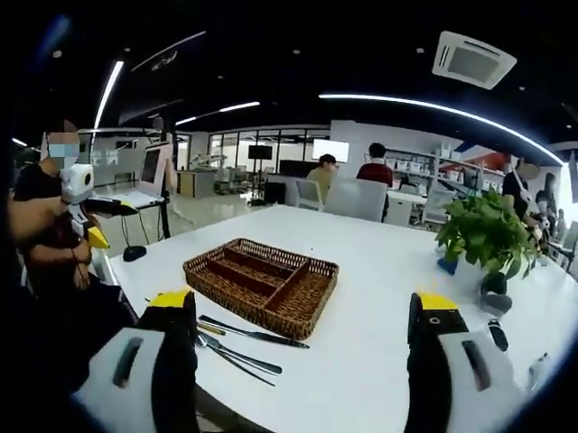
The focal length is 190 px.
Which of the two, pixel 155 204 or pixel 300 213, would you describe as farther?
pixel 300 213

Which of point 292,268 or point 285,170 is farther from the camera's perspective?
point 285,170

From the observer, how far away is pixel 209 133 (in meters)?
5.20

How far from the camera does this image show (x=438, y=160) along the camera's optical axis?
3783 mm

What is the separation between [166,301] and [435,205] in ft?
9.78

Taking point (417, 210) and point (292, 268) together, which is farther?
point (417, 210)

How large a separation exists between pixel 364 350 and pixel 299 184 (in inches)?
93.41

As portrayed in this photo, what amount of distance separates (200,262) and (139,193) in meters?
0.62

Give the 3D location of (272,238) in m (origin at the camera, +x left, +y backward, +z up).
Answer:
(0.114, -0.780, -0.117)

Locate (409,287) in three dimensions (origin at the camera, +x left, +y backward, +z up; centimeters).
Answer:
(-33.1, -47.1, -23.2)

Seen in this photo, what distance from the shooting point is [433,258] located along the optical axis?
650mm

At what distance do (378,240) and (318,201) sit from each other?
156.7 cm

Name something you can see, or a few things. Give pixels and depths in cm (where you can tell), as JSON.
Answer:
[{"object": "laptop stand", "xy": [144, 185], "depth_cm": 70.2}, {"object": "brown wicker cutlery tray", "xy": [261, 283], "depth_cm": 41.0}, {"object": "potted green plant", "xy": [488, 239]}, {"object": "white table", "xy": [379, 271], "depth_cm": 56.7}]

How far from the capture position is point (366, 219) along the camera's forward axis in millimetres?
1243

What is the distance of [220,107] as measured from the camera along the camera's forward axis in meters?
4.22

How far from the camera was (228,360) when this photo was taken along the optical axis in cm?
23.0

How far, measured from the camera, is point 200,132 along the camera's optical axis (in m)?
5.09

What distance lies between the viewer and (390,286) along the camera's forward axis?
48.3cm
